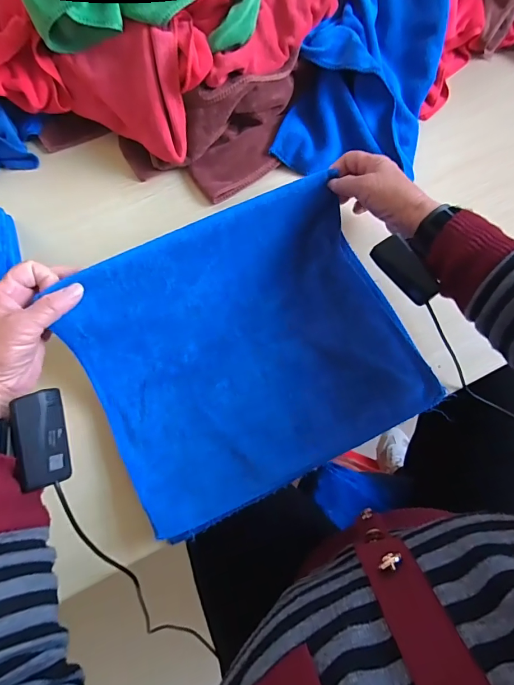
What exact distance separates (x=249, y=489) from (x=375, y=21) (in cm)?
62.9

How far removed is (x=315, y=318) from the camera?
0.430m

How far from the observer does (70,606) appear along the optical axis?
1.330 ft

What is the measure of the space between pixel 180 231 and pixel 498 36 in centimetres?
60.7

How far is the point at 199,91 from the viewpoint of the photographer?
1.560ft

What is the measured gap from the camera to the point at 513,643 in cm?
17.7

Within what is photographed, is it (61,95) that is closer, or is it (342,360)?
(342,360)

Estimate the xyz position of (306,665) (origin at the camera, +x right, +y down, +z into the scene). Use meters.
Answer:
(0.027, 0.165, 0.212)

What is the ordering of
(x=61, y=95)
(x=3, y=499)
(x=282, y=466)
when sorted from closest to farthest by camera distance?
(x=3, y=499)
(x=282, y=466)
(x=61, y=95)

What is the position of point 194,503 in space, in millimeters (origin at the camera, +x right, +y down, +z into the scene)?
(-56, 147, 377)

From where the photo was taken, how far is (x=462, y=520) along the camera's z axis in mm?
255

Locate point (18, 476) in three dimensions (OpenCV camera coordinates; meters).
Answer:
(-0.172, 0.097, 0.307)

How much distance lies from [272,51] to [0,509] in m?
0.557

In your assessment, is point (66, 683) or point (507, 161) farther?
point (507, 161)

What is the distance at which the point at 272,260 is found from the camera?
435 millimetres

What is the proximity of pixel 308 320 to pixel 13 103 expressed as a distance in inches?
20.94

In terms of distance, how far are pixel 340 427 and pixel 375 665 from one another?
0.206 metres

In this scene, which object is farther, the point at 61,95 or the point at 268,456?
the point at 61,95

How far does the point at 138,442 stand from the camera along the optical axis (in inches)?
16.10

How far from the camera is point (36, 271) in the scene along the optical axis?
35.7cm

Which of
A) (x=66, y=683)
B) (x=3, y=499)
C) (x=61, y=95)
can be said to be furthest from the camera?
(x=61, y=95)

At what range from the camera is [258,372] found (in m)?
0.421

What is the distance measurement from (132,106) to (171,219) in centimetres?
15.1
